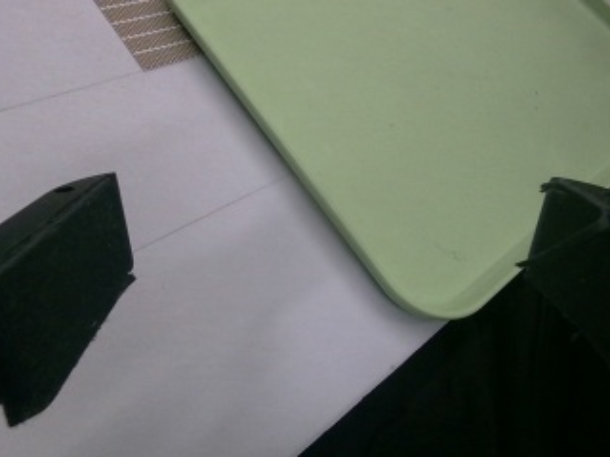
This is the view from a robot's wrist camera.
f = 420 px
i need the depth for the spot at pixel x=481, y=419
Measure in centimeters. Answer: 19.2 centimetres.
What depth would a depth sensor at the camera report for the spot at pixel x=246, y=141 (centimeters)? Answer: 22.1 centimetres.
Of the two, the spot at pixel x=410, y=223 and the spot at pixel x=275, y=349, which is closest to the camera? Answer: The spot at pixel x=275, y=349.
